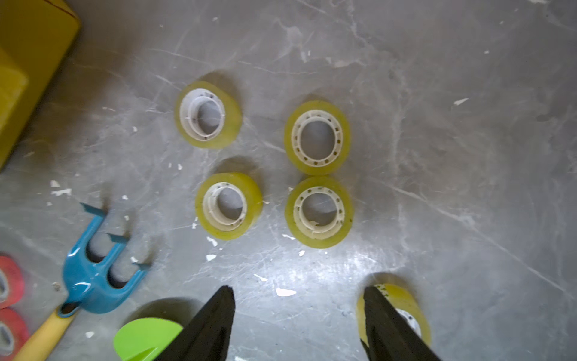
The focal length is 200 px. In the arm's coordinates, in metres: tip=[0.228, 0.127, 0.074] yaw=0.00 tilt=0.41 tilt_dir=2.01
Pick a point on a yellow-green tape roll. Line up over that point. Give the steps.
Yellow-green tape roll: at (227, 228)
Going straight down, the gripper lands at: (309, 250)
Gap right in the image ≈ -0.064 m
Gap up in the image ≈ 0.011 m
Image right, in the arm's axes = (cos(yaw), sin(yaw)) = (cos(0.00), sin(0.00)) = (1.000, 0.000)
Image up, in the arm's axes = (-sin(yaw), cos(yaw)) = (0.000, 1.000)
Move = gap right * image right + gap up * image up = -0.064 * (1.000, 0.000) + 0.011 * (0.000, 1.000) = (-0.064, 0.011) m
Goal = tip + move = (0.228, 0.127) + (-0.064, 0.011) = (0.164, 0.138) m
Distance to move = sqrt((-0.064)^2 + 0.011^2) = 0.065 m
Lined up already (within 0.02 m)? 0.065 >= 0.02, so no
